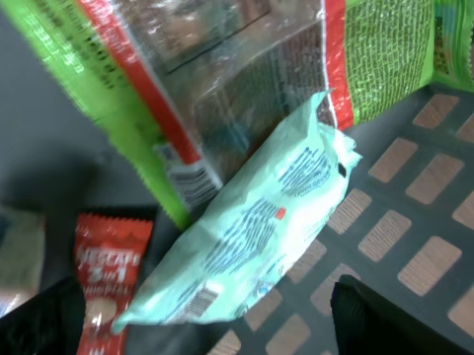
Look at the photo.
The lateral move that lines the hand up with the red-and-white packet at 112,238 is 4.5 cm to the left.
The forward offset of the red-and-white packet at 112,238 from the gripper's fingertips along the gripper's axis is 5.2 cm.
